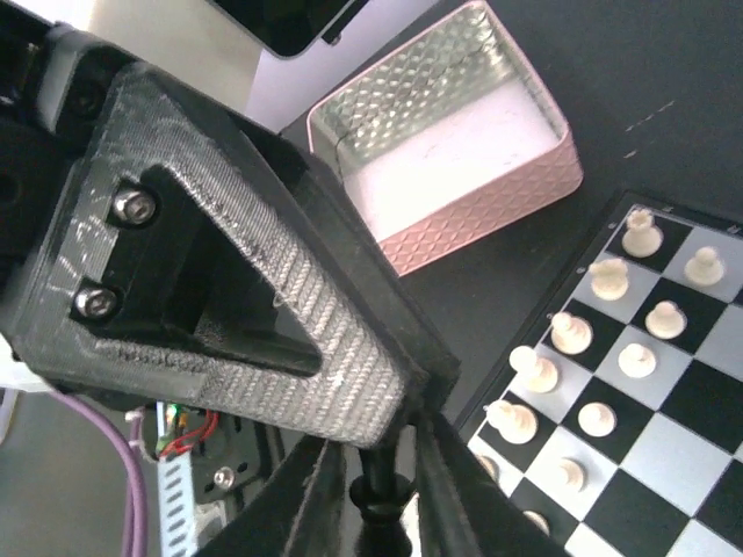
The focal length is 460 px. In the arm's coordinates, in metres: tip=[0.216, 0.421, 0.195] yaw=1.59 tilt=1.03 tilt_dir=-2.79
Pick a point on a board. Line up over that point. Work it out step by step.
Board: at (662, 493)
Spot straight below the gripper: (380, 437)
Gap right in the picture ≈ 0.051 m
Gap up in the picture ≈ -0.004 m
Picture right, in the arm's axes = (cos(yaw), sin(yaw)) = (cos(1.59), sin(1.59)) = (-0.019, 1.000)
Picture up, in the arm's axes = (-sin(yaw), cos(yaw)) = (-1.000, -0.019)
Move = gap right × picture right + gap up × picture up = 0.051 × (-0.019, 1.000) + (-0.004) × (-1.000, -0.019) = (0.003, 0.051) m
New position = tip + move = (0.216, 0.421) + (0.003, 0.051) = (0.219, 0.472) m
Distance to move = √(0.003² + 0.051²) = 0.051 m
Lined up before moving (within 0.02 m)? 0.051 ≥ 0.02, so no
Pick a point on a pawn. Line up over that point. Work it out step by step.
Pawn: at (643, 237)
Spot straight below the gripper: (380, 437)
Gap right in the picture ≈ 0.073 m
Gap up in the picture ≈ 0.117 m
Picture right, in the arm's axes = (cos(yaw), sin(yaw)) = (cos(1.59), sin(1.59)) = (-0.019, 1.000)
Picture up, in the arm's axes = (-sin(yaw), cos(yaw)) = (-1.000, -0.019)
Move = gap right × picture right + gap up × picture up = 0.073 × (-0.019, 1.000) + 0.117 × (-1.000, -0.019) = (-0.118, 0.071) m
New position = tip + move = (0.216, 0.421) + (-0.118, 0.071) = (0.098, 0.492) m
Distance to move = √((-0.118)² + 0.071²) = 0.138 m
Lined up before moving (within 0.02 m)? 0.138 ≥ 0.02, so no
